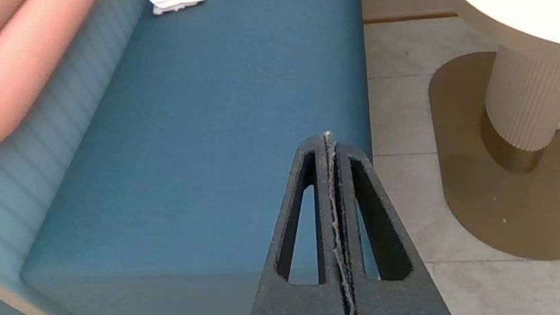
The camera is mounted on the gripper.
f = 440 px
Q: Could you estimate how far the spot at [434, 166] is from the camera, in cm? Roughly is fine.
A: 116 cm
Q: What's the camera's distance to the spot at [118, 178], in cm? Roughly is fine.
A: 69 cm
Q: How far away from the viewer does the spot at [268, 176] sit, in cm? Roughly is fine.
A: 64 cm
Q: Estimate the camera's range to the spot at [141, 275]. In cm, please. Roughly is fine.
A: 59 cm
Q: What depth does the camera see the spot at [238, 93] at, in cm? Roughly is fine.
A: 76 cm
